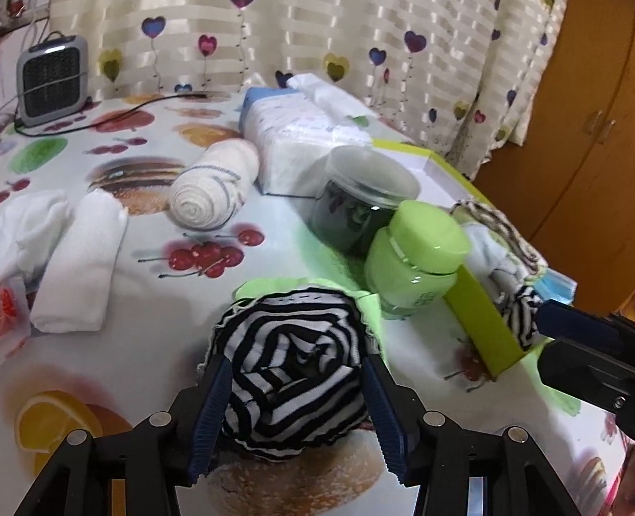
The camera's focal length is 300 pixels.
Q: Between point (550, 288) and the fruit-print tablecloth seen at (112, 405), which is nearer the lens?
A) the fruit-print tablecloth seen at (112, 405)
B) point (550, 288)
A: A) the fruit-print tablecloth seen at (112, 405)
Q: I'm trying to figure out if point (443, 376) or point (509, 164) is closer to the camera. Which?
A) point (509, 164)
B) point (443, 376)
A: B) point (443, 376)
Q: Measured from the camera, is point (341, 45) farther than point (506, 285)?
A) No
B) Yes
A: B) Yes
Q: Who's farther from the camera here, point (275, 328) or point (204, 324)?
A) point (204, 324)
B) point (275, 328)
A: A) point (204, 324)
